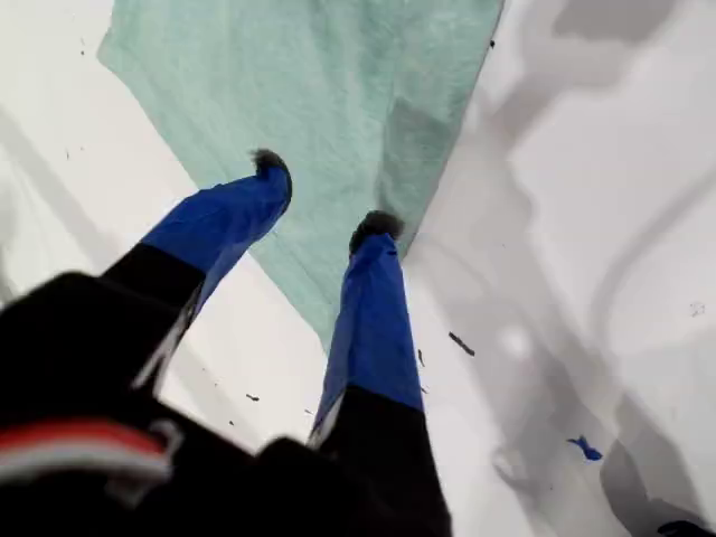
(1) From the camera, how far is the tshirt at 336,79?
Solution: 274 mm.
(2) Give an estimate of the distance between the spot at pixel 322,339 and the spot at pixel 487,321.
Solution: 103 mm.
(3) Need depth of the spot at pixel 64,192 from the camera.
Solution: 432 mm.
